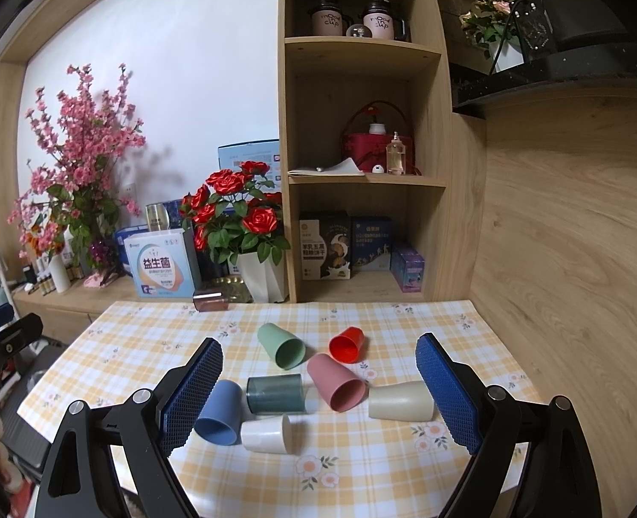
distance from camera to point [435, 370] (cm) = 9
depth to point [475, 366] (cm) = 47
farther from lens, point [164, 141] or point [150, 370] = point [164, 141]
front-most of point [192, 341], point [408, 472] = point [408, 472]
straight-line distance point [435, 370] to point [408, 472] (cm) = 34
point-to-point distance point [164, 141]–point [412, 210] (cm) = 107
